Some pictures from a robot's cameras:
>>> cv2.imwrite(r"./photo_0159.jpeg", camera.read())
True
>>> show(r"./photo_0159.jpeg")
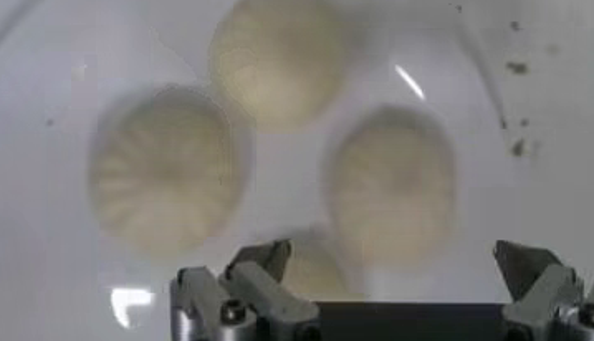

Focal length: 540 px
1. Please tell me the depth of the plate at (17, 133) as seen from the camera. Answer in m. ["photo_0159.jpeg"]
0.306
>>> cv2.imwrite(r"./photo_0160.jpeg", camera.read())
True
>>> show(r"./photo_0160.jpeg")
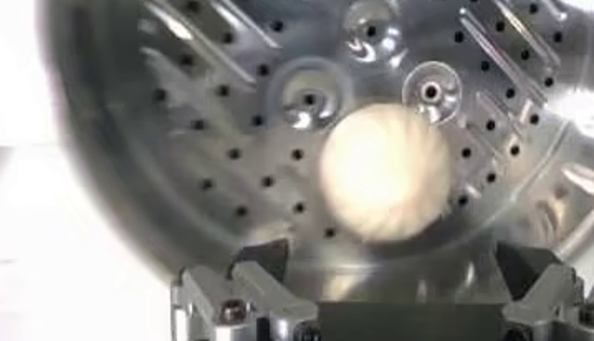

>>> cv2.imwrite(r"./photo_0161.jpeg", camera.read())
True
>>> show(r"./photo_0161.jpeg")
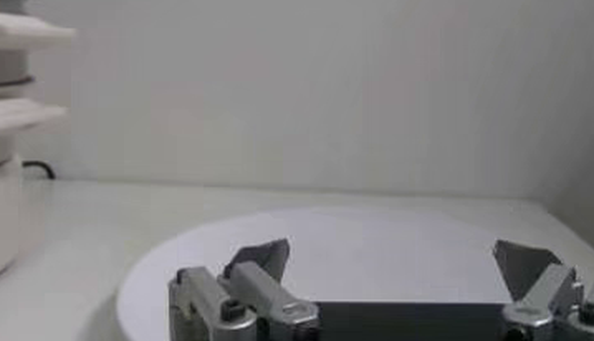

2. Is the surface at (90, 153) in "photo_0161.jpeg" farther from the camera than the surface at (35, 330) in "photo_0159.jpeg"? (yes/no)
Yes.
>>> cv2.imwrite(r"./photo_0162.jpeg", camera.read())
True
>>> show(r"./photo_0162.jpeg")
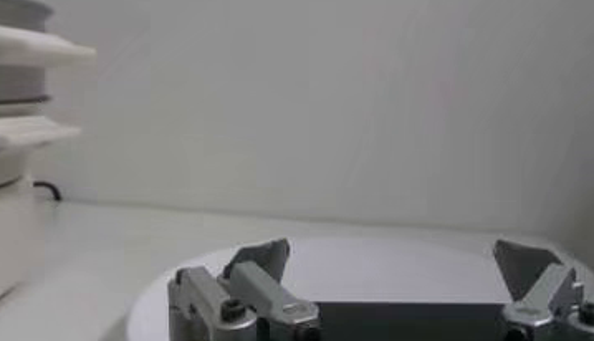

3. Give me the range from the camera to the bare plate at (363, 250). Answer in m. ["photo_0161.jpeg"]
0.495
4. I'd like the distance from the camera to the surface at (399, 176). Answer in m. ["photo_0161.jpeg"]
0.714
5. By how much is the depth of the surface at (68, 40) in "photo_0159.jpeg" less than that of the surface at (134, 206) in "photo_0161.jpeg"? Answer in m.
0.342
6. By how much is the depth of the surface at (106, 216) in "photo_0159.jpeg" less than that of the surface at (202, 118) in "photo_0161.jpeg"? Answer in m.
0.402
